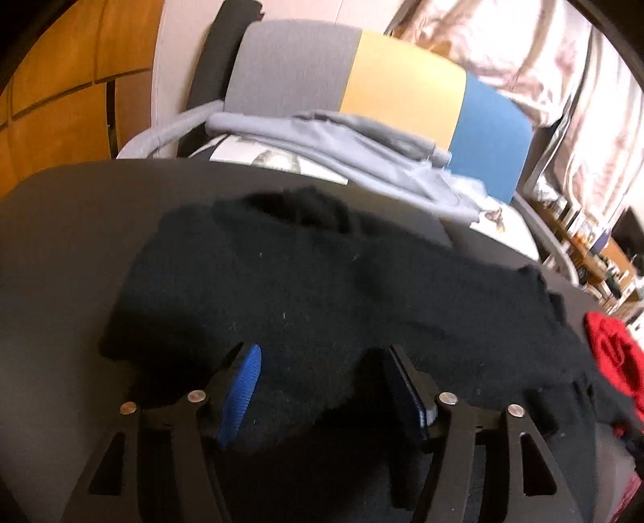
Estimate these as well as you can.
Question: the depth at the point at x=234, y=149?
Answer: around 50.5 cm

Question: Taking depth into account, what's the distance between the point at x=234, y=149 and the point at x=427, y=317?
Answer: around 56.3 cm

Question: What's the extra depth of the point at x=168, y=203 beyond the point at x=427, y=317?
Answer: around 7.0 cm

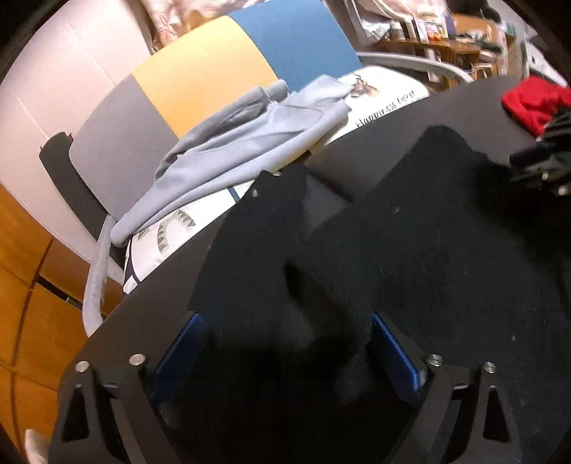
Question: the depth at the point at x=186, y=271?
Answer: around 21.8 cm

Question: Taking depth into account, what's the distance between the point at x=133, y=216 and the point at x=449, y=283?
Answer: around 67.0 cm

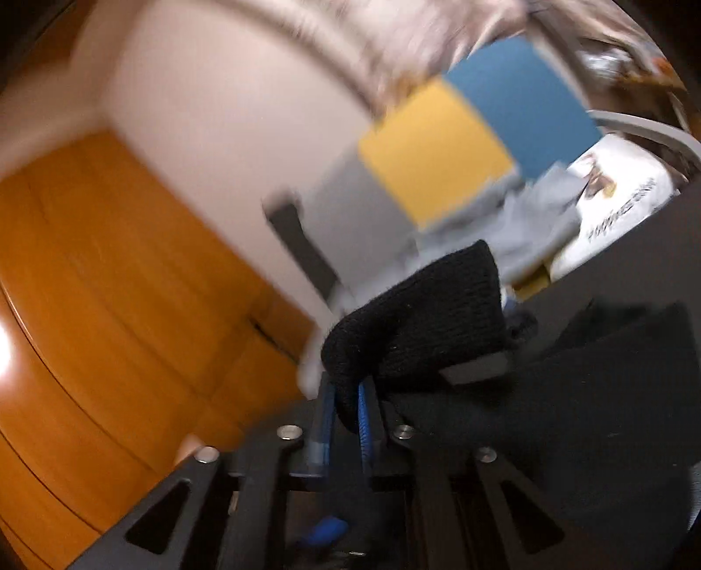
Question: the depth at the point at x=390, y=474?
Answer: around 6.1 cm

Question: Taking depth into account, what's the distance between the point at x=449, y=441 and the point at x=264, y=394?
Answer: around 106.0 cm

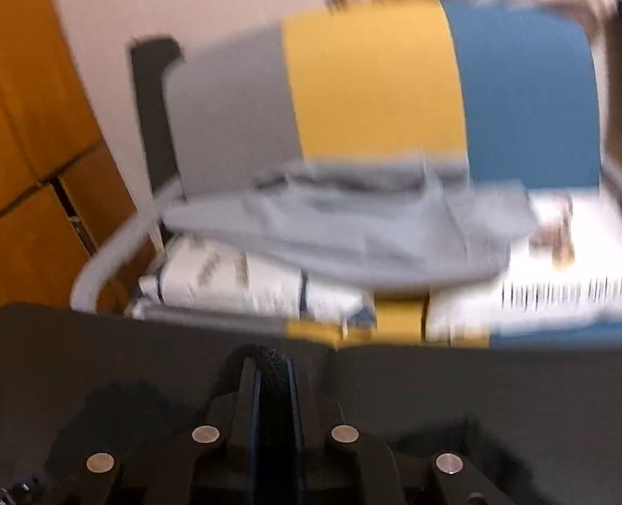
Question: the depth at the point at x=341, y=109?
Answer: around 73.9 cm

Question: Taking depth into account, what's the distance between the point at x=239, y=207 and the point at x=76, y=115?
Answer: around 91.1 cm

